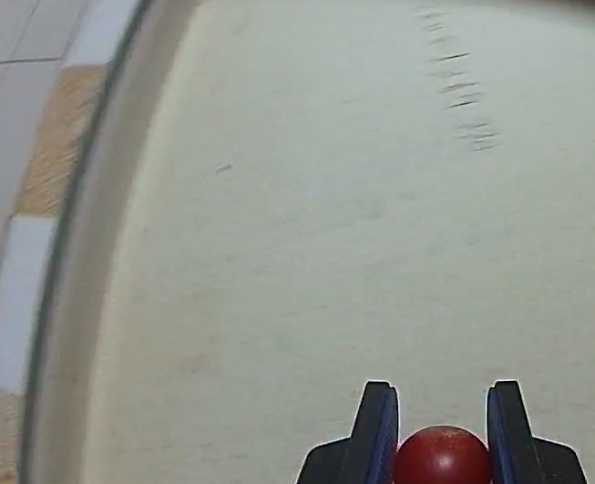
Does the red tomato at (442, 478) or point (160, 377) sit farther from the camera? Answer in a sentence.
Answer: In terms of distance to the camera, between the red tomato at (442, 478) and point (160, 377) the larger belongs to point (160, 377).
The tray at (420, 198) vs point (114, 46): is the first one farther from the camera?
Answer: Nope
I want to know how far point (365, 204) is from the camera. Answer in centimeters. Answer in a sentence.
Answer: Point (365, 204) lies at roughly 18.1 centimetres from the camera.
What's the range from the camera to point (276, 231) in centimeters? Answer in a sentence.
Answer: The z-distance from the camera to point (276, 231) is 18.5 centimetres.
Please tell me the depth of point (517, 61) as seen from the camera. Answer in centimeters. Answer in a sentence.
Answer: Measured from the camera, point (517, 61) is 18.4 centimetres away.
